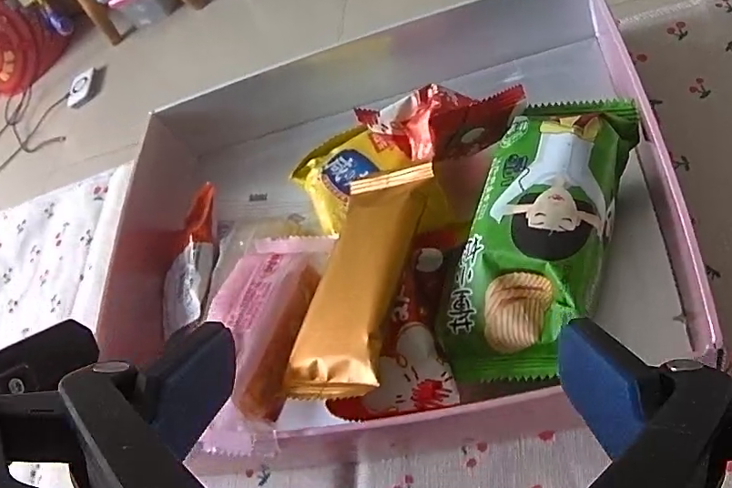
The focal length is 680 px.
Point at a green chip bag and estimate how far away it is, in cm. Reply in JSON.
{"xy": [530, 266], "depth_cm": 22.8}
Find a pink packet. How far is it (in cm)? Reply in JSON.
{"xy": [261, 299], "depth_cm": 25.6}
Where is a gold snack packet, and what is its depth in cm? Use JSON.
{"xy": [338, 344], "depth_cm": 22.9}
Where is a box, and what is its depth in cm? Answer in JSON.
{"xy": [544, 35], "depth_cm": 33.4}
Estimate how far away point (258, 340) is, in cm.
23.8
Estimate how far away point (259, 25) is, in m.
1.112
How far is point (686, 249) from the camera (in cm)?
21.6
